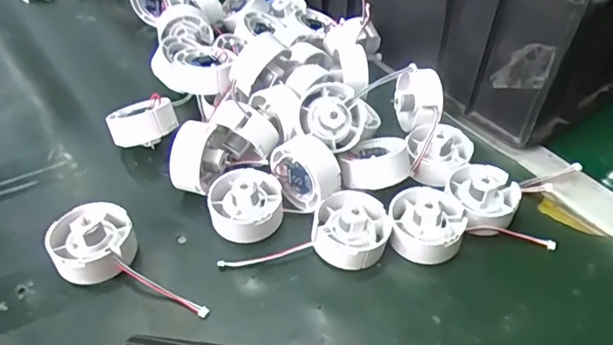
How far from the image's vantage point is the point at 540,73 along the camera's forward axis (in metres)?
0.407

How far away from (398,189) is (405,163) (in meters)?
0.021

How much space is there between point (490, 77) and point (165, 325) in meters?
0.326

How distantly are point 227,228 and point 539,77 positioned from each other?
270mm

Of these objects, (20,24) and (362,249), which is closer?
(362,249)

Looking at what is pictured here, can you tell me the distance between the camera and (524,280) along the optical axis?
0.363 meters

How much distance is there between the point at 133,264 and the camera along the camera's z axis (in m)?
0.366

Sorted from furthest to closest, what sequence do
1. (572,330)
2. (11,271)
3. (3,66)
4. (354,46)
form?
1. (3,66)
2. (354,46)
3. (11,271)
4. (572,330)

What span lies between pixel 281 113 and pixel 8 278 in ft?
0.780

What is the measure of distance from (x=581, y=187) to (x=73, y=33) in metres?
0.575

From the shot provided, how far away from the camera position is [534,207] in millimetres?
409

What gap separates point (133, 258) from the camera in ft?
1.204

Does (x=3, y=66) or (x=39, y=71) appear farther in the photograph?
(x=3, y=66)

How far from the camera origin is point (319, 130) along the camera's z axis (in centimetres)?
40.6

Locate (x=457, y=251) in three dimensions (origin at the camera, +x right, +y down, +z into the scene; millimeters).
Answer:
(110, 58, 378)

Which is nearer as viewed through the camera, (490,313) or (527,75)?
(490,313)

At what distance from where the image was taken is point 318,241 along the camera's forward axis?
0.369m

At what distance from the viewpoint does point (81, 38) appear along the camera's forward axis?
61.2cm

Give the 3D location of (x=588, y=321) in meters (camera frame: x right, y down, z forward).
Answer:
(0.183, 0.097, 0.336)

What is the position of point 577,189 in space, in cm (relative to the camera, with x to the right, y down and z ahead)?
(22.3, 1.4, 42.6)

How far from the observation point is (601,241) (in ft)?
1.260

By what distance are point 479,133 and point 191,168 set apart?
10.30 inches

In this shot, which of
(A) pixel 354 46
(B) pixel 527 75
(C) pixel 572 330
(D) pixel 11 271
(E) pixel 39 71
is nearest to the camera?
(C) pixel 572 330
